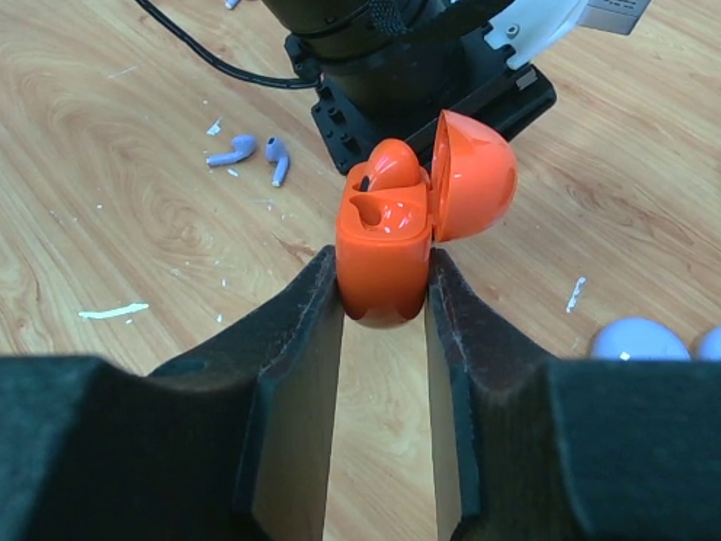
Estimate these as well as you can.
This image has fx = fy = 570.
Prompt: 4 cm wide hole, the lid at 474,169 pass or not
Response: yes

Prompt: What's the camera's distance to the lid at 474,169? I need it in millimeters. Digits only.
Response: 114

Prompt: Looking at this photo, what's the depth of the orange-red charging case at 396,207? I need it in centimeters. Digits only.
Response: 12.1

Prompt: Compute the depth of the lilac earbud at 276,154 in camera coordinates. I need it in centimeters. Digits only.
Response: 35.8

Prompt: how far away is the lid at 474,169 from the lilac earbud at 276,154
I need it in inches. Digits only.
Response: 10.4

